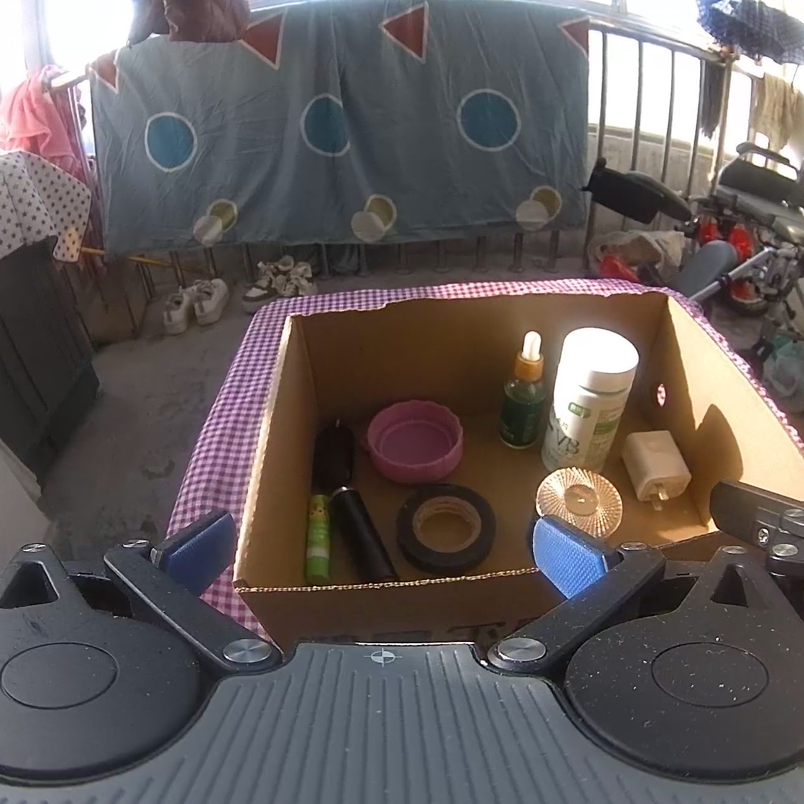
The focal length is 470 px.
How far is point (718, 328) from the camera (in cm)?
120.6
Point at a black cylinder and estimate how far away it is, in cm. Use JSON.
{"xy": [362, 545], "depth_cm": 27.2}
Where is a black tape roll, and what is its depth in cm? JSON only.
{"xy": [446, 527], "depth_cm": 29.1}
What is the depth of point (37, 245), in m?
0.815
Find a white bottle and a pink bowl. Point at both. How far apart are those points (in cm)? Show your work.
White bottle: at (591, 402), depth ≈ 26.5 cm
Pink bowl: at (415, 441), depth ≈ 34.4 cm
Gap across the image ≈ 10.7 cm
Depth gap = 34.4 - 26.5 = 7.9 cm
Straight-line distance = √(gap across the image² + depth gap²) = √(10.7² + 7.9²) = 13.3 cm
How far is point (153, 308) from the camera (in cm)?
152.0
